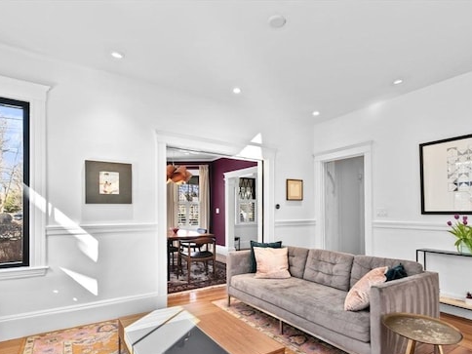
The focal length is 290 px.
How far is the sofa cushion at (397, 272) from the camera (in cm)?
244.3
